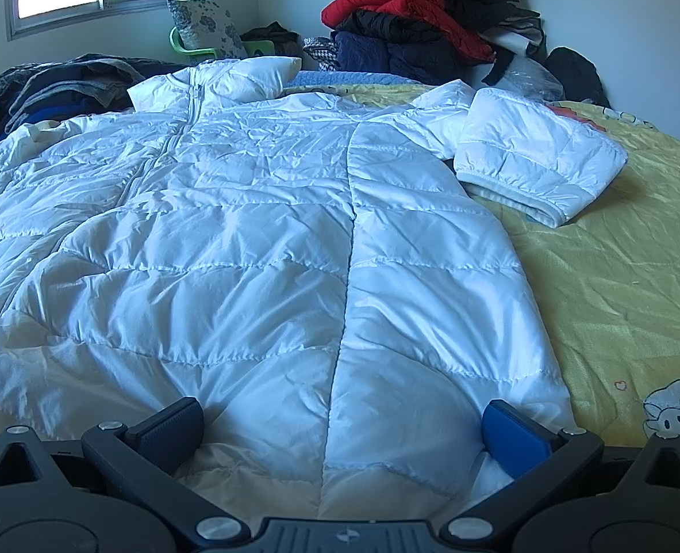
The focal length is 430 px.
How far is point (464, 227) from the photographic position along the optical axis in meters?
0.213

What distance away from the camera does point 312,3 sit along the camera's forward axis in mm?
2279

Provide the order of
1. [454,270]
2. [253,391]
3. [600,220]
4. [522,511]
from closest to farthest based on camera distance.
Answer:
[522,511], [253,391], [454,270], [600,220]

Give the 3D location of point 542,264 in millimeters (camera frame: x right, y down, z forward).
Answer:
(112, -8, 220)

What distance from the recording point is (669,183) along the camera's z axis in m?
0.354

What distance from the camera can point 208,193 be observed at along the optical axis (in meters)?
0.261

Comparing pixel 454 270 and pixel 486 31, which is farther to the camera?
pixel 486 31

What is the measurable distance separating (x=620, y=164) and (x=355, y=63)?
1.376 metres

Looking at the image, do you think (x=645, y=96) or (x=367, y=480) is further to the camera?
(x=645, y=96)

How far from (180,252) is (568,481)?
0.197 metres

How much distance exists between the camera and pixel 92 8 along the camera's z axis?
1.643 meters

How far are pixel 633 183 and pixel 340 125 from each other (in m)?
0.290

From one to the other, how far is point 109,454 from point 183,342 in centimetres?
9.2

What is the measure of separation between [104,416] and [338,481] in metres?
0.084

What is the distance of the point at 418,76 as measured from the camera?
140.7 centimetres

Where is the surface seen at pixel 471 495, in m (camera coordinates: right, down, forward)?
(0.039, 0.065, 0.112)

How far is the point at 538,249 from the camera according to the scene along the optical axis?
234 millimetres

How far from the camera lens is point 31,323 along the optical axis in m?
0.151

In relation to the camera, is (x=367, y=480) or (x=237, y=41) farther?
(x=237, y=41)

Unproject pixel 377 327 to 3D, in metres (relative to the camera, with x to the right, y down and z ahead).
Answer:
(0.014, 0.020, 0.165)

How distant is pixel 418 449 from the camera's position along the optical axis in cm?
11.9

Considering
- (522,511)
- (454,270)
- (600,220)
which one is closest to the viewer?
(522,511)

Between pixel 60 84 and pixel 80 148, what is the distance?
0.371m
